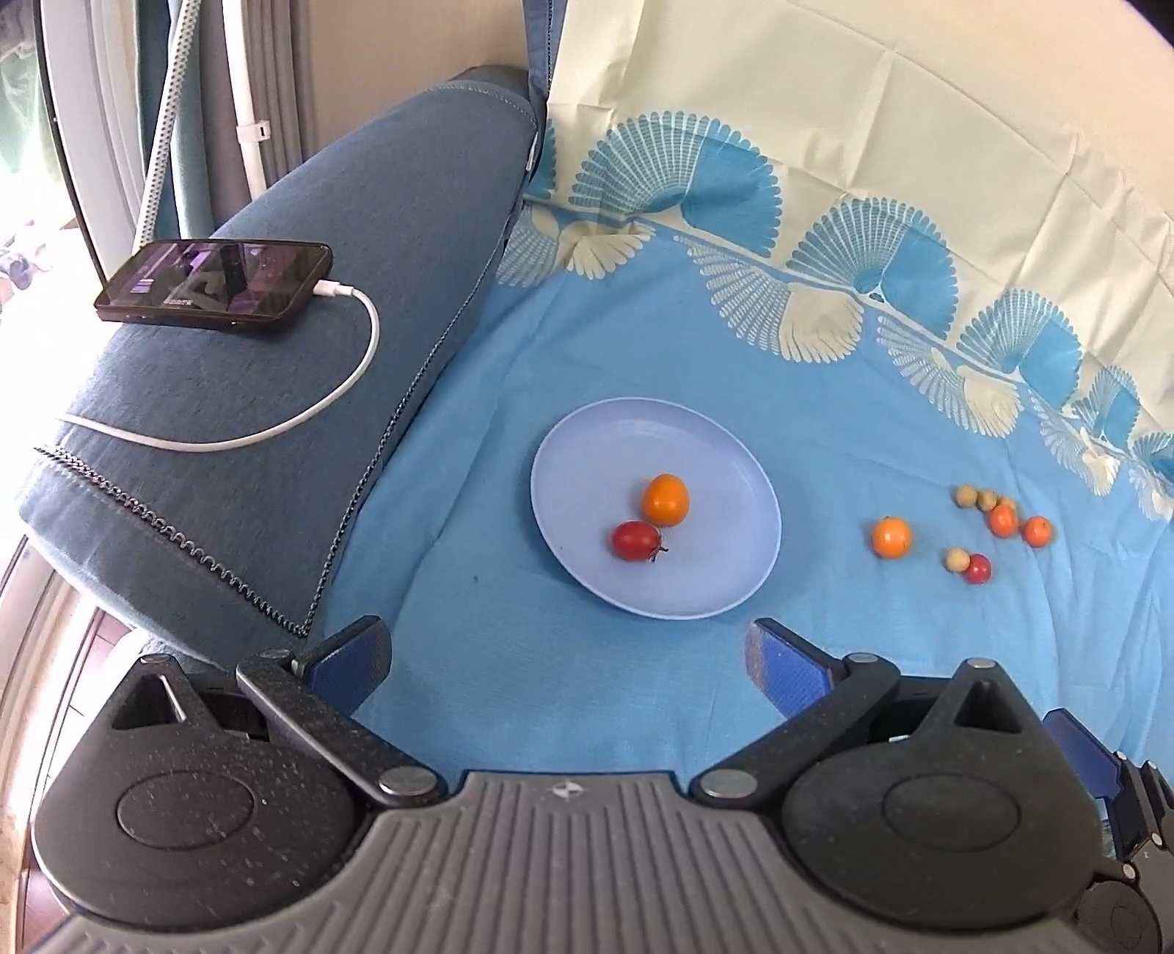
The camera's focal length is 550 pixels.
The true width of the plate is 19 cm.
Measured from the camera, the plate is 43 cm away.
